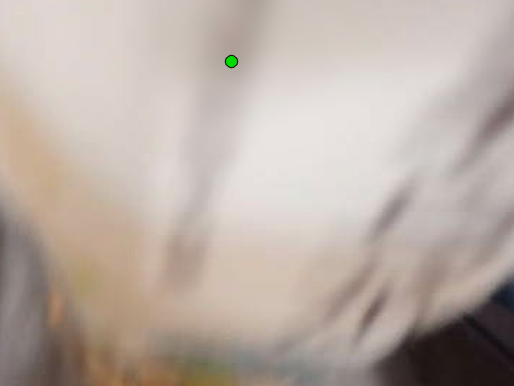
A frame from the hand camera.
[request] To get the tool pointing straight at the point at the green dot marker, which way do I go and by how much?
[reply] 0.2 cm right / 5.8 cm up
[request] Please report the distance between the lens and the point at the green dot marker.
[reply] Around 4.7 cm
